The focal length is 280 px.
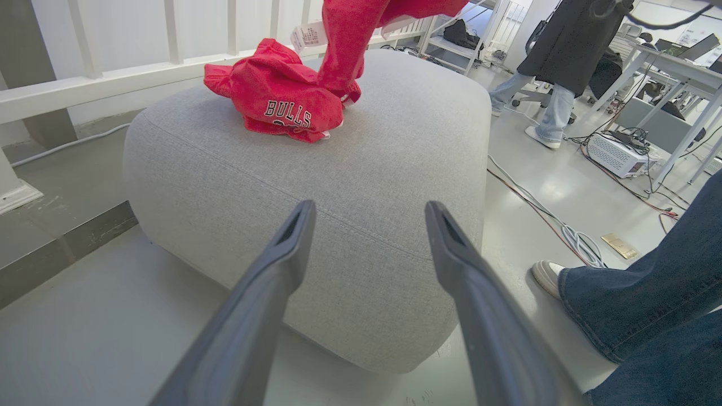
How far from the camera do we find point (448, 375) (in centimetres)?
51.4

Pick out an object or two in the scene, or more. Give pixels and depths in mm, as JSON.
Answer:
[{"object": "seat", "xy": [361, 168], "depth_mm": 366}]

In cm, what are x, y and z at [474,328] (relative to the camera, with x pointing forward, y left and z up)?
(7.0, -2.9, -3.5)

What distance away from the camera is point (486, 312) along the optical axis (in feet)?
0.220

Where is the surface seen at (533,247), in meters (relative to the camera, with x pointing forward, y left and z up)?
(0.928, -0.593, -0.183)

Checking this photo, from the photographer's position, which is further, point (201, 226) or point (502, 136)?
point (502, 136)

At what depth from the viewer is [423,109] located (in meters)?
0.561

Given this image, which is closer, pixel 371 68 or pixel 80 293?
pixel 80 293

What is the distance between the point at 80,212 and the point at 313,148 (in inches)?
19.27

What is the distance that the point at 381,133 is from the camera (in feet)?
1.434

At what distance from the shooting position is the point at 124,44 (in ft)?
2.458

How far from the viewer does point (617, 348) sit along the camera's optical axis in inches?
22.99

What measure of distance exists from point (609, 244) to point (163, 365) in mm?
1469

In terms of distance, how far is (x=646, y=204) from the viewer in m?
1.544

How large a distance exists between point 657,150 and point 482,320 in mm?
2903

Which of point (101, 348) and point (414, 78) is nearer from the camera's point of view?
point (101, 348)

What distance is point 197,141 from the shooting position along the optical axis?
0.354 metres

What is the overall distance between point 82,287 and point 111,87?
1.314ft
